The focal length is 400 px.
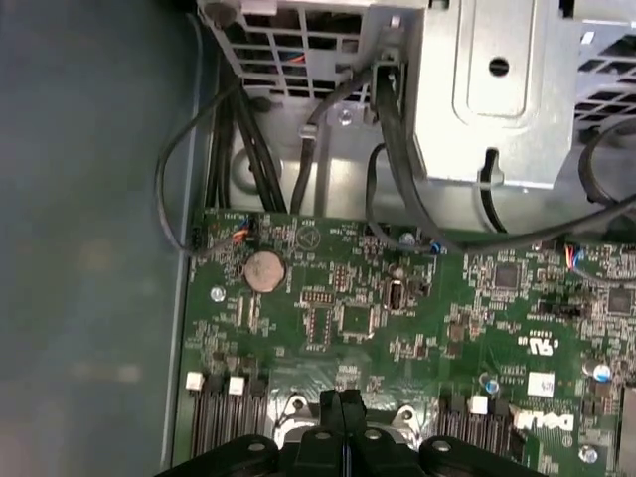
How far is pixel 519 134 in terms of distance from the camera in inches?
4.70

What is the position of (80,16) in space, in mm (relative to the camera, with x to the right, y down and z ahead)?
(-63, -60, 104)

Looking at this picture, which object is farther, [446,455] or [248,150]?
[248,150]

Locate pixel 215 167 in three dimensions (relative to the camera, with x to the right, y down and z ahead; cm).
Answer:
(-5.6, -4.2, 21.8)

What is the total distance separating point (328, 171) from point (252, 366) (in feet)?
0.363

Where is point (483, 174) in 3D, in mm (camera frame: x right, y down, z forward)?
(52, -21, 121)

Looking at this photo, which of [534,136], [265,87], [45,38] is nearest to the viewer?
[45,38]

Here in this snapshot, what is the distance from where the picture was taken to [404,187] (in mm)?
136

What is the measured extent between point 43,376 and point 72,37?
0.090 m

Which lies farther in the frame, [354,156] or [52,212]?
[354,156]

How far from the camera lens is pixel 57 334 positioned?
10.8 centimetres

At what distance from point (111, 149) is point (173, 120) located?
0.053 metres

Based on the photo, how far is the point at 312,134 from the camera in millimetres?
214

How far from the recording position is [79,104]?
10.7cm

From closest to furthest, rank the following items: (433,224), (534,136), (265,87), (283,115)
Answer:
1. (534,136)
2. (433,224)
3. (265,87)
4. (283,115)

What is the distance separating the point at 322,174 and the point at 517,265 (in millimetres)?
112

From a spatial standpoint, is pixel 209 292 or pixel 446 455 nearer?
pixel 446 455

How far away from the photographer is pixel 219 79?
0.203 meters

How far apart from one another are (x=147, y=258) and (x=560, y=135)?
15.5 centimetres

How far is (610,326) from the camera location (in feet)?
0.649

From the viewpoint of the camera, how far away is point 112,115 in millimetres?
125

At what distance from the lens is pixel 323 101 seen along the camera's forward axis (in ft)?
0.666

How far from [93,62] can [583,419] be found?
25.9 cm
